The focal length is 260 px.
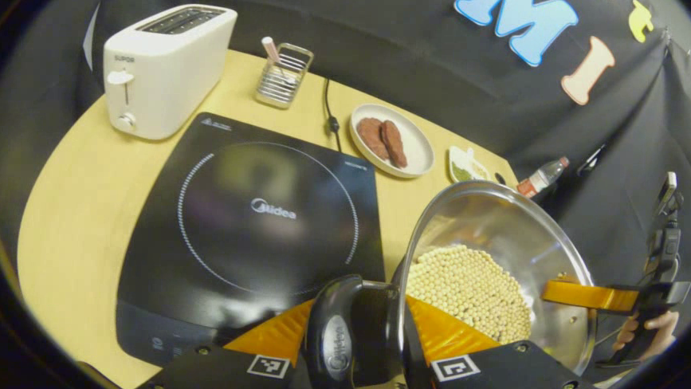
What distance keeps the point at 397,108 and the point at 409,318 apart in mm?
692

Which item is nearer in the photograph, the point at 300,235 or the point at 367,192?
the point at 300,235

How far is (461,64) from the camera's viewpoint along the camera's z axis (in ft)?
1.864

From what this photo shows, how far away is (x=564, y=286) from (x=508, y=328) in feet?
0.288

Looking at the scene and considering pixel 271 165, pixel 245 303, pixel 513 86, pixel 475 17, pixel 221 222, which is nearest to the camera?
pixel 245 303

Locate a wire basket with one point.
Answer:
(283,75)

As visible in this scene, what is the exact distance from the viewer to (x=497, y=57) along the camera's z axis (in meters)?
0.532

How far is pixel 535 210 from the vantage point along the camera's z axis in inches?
9.23

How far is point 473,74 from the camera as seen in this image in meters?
0.591

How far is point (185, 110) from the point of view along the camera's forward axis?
1.066 feet

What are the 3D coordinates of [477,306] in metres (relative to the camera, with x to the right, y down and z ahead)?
(0.121, 0.123, 0.197)

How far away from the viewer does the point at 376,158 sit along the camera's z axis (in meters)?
0.463

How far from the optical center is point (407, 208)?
1.508 ft

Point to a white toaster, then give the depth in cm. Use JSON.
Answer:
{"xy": [166, 69], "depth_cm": 21.4}

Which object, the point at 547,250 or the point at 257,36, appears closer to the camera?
the point at 547,250

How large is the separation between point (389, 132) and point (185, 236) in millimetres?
447

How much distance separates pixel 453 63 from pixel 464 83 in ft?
0.273

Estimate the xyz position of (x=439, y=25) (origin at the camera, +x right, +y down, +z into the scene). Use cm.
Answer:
(22.8, -47.6, 47.4)

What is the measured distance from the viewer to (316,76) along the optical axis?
0.602 m
